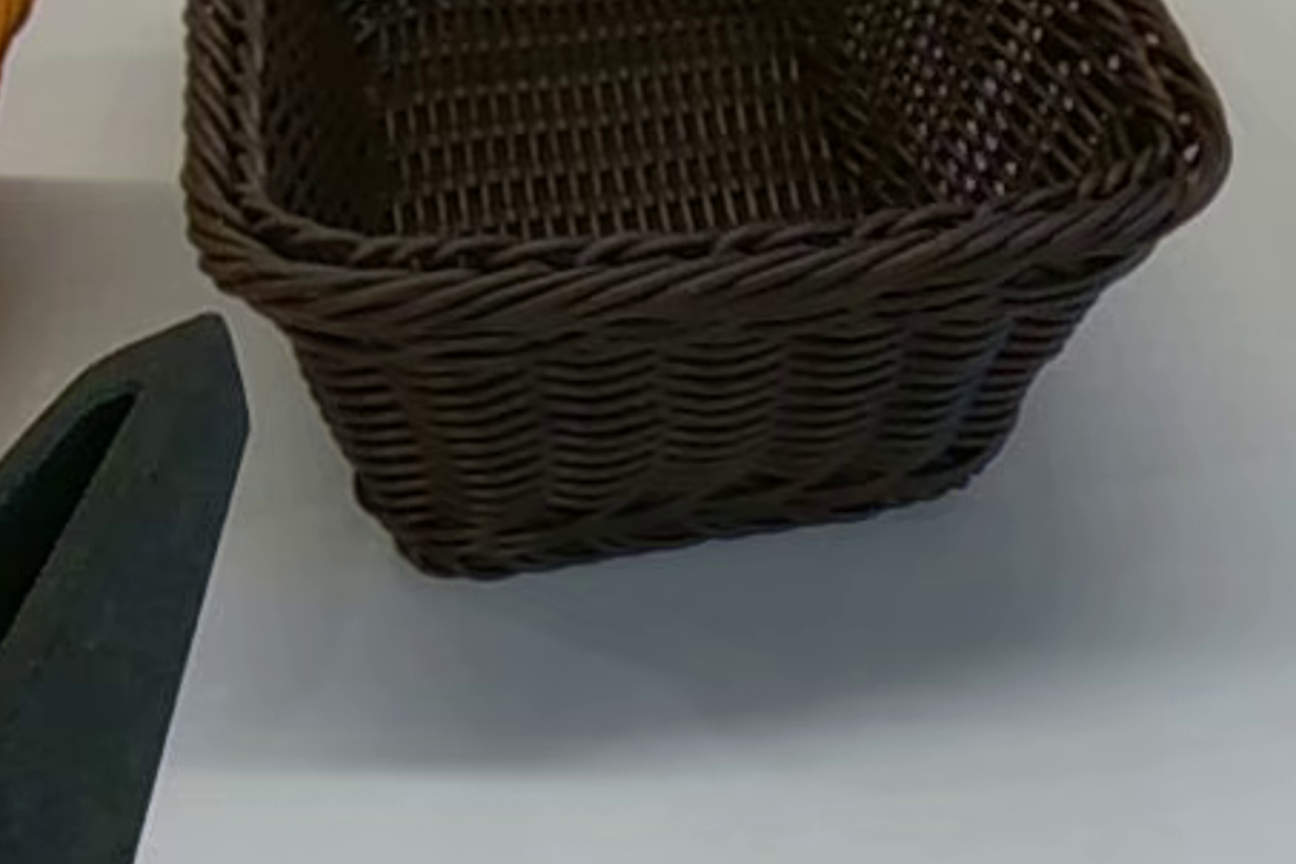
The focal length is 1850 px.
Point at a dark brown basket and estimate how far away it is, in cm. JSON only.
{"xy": [705, 113], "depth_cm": 52.6}
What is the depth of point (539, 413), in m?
0.348
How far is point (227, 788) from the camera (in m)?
0.346
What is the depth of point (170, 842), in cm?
33.6
